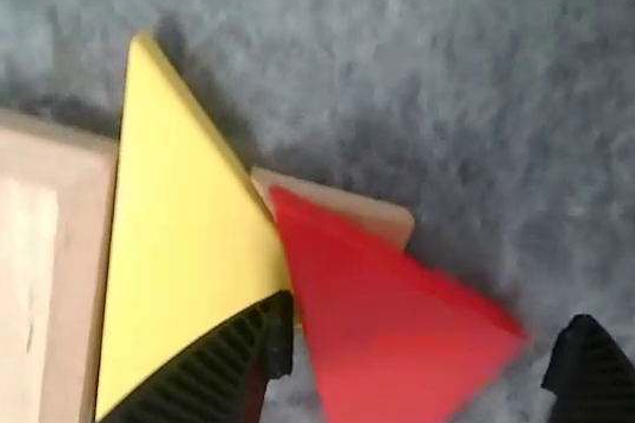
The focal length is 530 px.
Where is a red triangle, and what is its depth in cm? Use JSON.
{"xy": [382, 341], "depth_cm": 11.5}
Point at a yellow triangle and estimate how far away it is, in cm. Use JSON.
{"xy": [178, 247], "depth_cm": 11.7}
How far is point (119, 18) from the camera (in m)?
0.103
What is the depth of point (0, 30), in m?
0.104
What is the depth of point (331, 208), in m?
0.114
